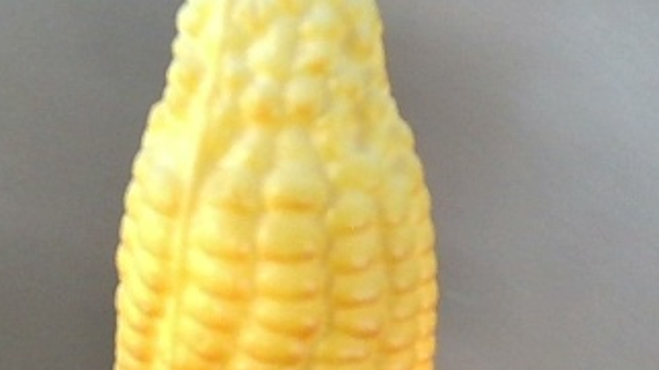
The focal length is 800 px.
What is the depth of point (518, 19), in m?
0.294
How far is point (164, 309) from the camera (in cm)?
10.0
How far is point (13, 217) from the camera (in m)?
0.355
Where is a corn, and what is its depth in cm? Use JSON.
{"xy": [277, 295], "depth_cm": 9.5}
